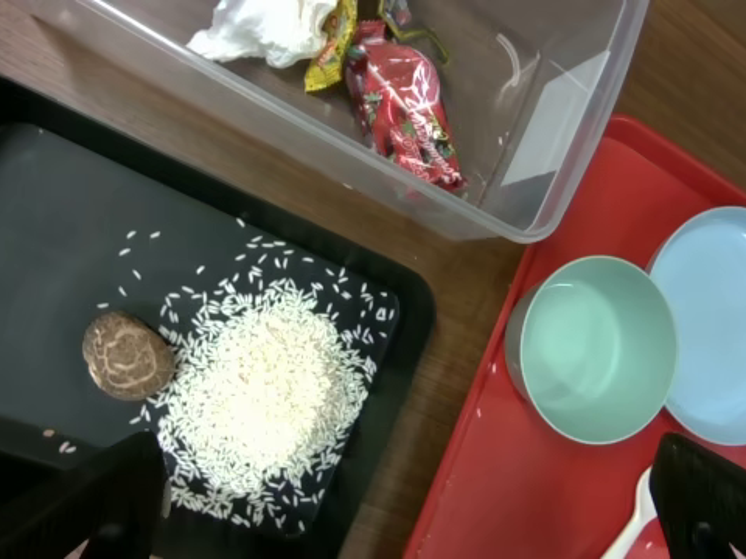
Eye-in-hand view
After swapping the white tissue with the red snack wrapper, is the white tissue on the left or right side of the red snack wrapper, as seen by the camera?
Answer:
right
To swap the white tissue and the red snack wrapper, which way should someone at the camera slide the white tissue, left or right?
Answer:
right
